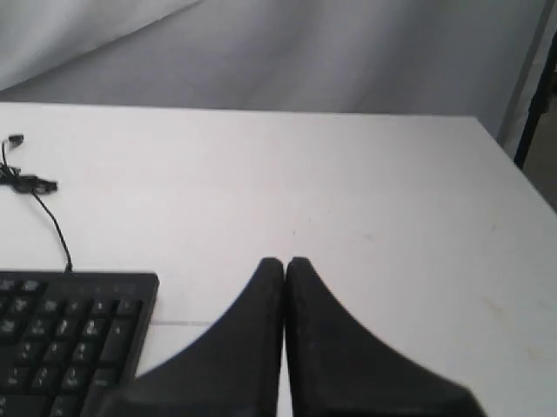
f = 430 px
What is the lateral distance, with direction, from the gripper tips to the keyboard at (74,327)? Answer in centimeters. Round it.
15 centimeters to the left
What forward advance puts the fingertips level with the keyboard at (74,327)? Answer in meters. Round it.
0.16 meters
